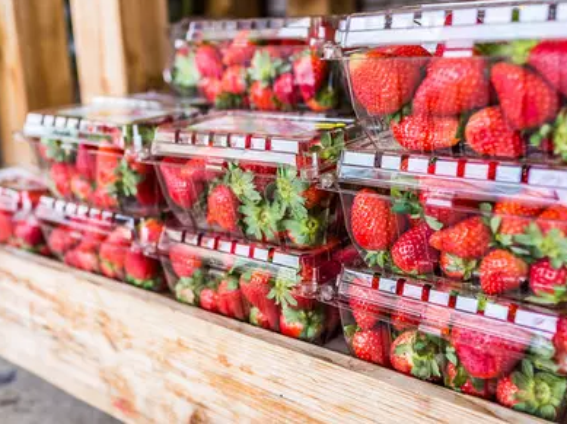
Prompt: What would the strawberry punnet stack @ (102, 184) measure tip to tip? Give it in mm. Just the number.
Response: 168

